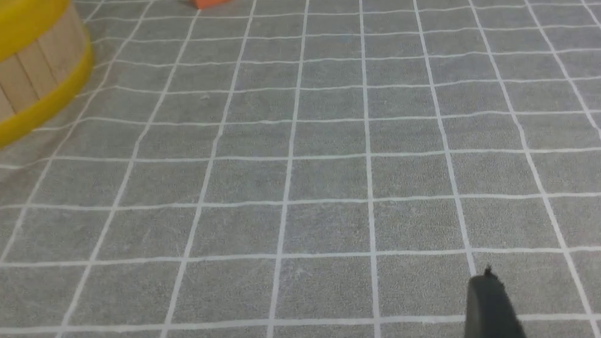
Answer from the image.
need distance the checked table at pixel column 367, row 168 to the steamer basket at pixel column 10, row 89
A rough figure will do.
0.24 metres

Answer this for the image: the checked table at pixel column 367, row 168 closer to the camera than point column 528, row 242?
no

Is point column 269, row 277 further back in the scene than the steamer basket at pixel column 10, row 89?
no

